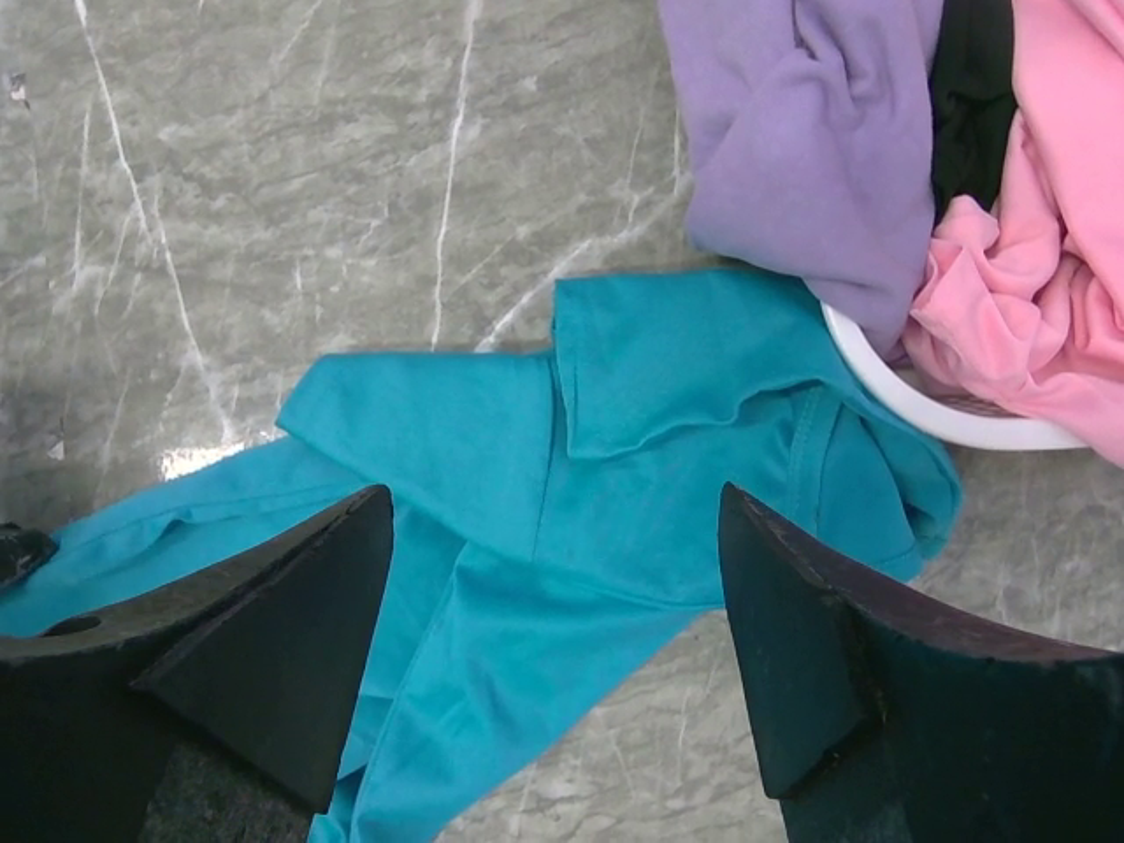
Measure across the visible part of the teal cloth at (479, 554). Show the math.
Physical size ≈ 20.3 cm
Endpoints: (371, 355), (573, 725)
Size in pixels = sqrt((573 - 371)^2 + (725 - 355)^2) = 422 px
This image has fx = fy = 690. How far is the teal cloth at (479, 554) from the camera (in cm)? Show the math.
Distance = focal length * physical size / size in pixels = 690 * 20.3 / 422 = 33.2 cm
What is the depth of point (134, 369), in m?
0.36
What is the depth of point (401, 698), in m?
0.32
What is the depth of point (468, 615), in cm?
31.6
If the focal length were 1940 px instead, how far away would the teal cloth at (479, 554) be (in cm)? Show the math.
Distance = focal length * physical size / size in pixels = 1940 * 20.3 / 422 = 93.3 cm
